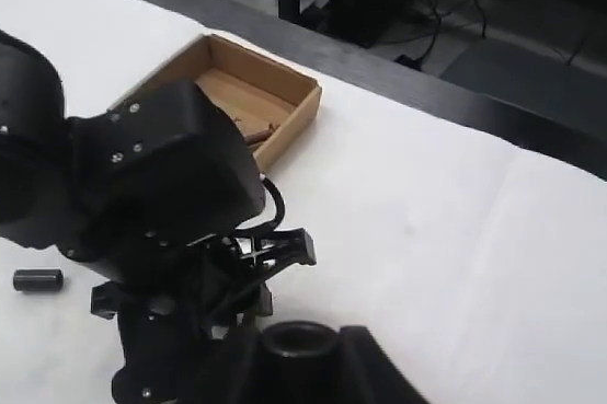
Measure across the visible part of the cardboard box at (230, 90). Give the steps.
Physical size ≈ 16.0 cm
Edge pixels: (175, 56), (302, 134)
Size in the image = √((302 − 175)² + (134 − 56)²) = 149 px
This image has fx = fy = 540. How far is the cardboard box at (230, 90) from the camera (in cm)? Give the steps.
Distance = focal length × physical size / size in the image = 540 × 16.0 / 149 = 58.0 cm
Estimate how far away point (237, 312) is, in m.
0.356
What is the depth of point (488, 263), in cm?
48.3
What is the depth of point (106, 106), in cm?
58.2
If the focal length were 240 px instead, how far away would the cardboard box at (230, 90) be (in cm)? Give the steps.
Distance = focal length × physical size / size in the image = 240 × 16.0 / 149 = 25.8 cm
